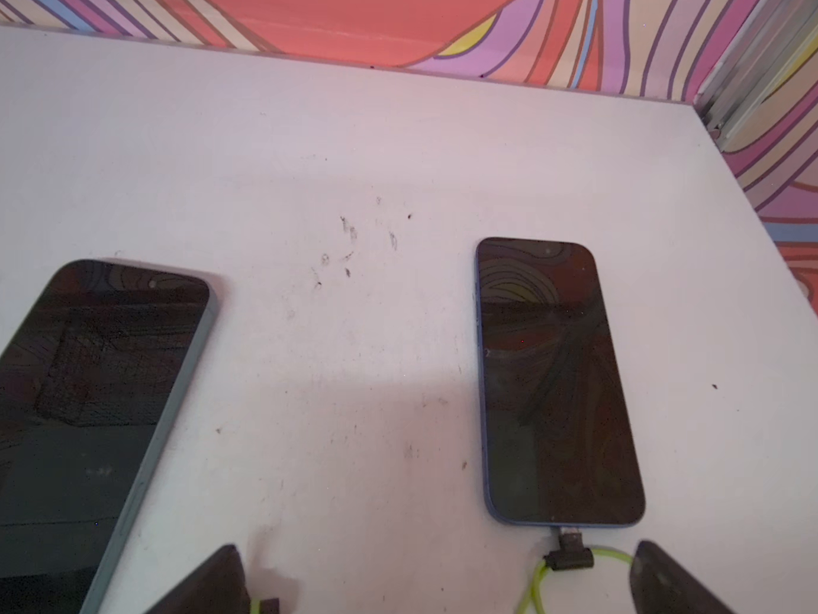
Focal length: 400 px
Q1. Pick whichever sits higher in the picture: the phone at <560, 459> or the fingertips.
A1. the phone at <560, 459>

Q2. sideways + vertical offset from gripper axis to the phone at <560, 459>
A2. right by 53mm / down by 38mm

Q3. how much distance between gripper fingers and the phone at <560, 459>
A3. 100mm

